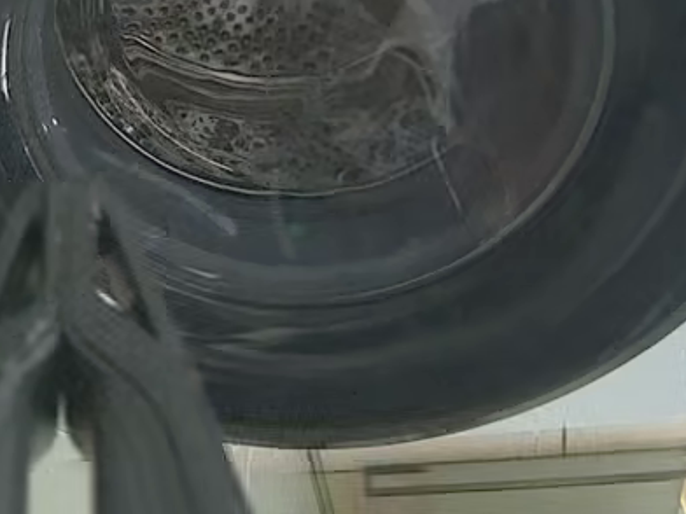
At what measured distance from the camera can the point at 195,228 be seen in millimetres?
557

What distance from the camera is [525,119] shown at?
492 mm

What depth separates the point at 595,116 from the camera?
1.542 ft

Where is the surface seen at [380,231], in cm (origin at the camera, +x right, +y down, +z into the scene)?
(2.0, -1.5, 55.9)

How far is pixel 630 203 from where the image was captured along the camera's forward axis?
484mm

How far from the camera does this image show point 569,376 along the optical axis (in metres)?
0.545

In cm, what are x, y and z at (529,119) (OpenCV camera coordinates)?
(9.1, -7.2, 49.0)

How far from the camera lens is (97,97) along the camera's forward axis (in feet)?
1.620

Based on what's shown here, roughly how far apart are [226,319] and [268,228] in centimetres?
6.4

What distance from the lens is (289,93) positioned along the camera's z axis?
20.52 inches

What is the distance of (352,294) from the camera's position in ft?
1.860

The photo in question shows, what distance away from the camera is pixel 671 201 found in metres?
0.476

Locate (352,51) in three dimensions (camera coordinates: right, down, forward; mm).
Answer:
(5, -115, 502)
